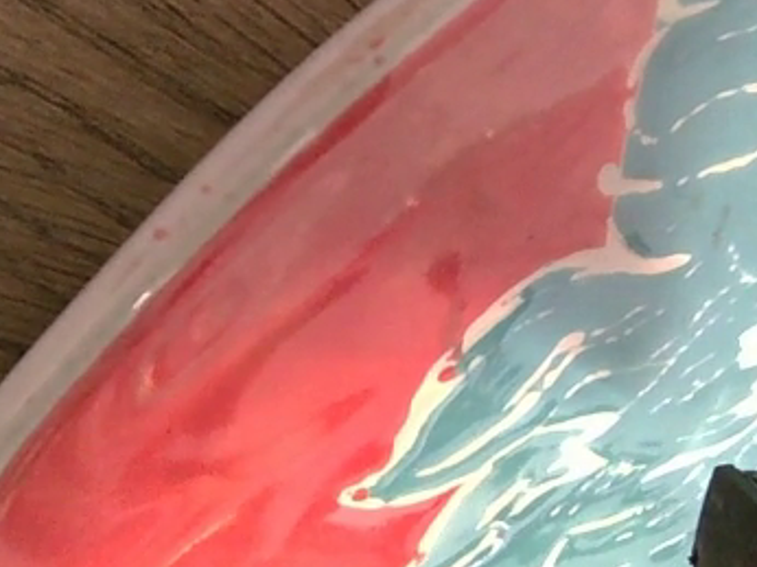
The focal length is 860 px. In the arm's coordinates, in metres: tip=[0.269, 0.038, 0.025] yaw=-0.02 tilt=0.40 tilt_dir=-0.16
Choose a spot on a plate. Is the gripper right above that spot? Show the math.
Plate: pixel (464, 338)
Where the gripper would land: (294, 508)
Gap right in the image: about 0.022 m
Gap up in the image: about 0.016 m
Image right, in the arm's axes = (cos(yaw), sin(yaw)) = (cos(-0.02), sin(-0.02)) = (1.000, -0.020)
Image up, in the arm's axes = (-sin(yaw), cos(yaw)) = (0.020, 1.000)
Move = gap right * image right + gap up * image up = 0.022 * (1.000, -0.020) + 0.016 * (0.020, 1.000) = (0.022, 0.016) m
New position = tip + move = (0.269, 0.038) + (0.022, 0.016) = (0.291, 0.054) m
Distance to move = sqrt(0.022^2 + 0.016^2) = 0.027 m
Lined up (within 0.02 m)? 0.027 >= 0.02, so no
